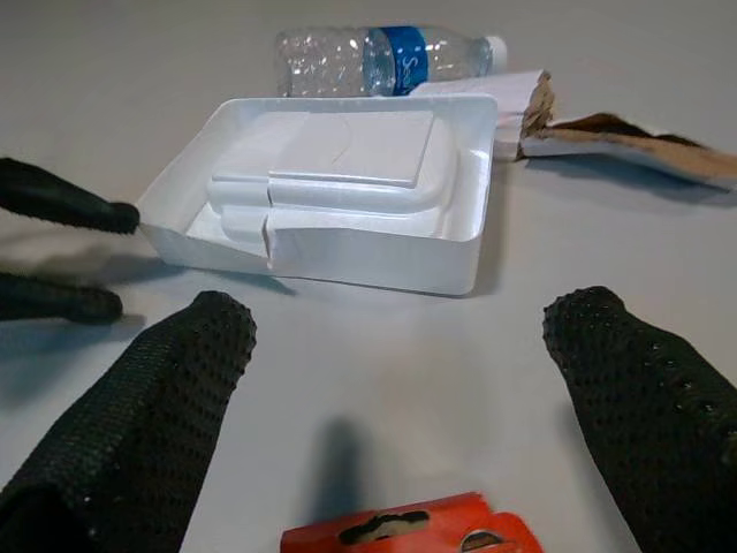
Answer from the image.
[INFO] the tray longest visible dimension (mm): 147
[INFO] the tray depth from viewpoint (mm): 187
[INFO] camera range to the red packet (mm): 109
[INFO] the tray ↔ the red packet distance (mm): 126
